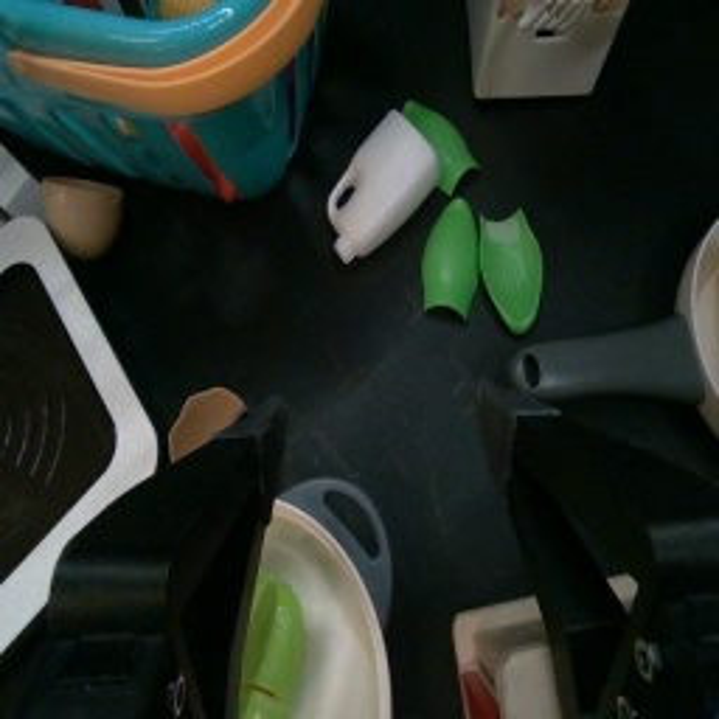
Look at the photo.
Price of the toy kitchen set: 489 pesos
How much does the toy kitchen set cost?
The toy kitchen set costs 489 pesos.

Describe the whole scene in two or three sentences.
Toy kitchen things are spread over a black surface, seen from above between two dark gripper jaws. A teal basket with an orange handle is at the top left, near a white-framed panel that looks like a toy stove, while a small white jug and three green pieces lie near the middle. Pale pans with grey handles sit at the bottom and on the right.

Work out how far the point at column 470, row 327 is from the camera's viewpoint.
Approximately 245 mm

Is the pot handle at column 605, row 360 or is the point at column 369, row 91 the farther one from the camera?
The point at column 369, row 91

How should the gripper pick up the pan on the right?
By its grey handle.

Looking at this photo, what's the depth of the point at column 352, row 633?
Approximately 207 mm

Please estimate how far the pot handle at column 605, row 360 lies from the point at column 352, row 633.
Approximately 153 mm

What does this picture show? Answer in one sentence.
A gripper's black jaws reach over a dark surface scattered with toy kitchen items, including a small white jug, green leaf-like pieces, pans and a teal basket.

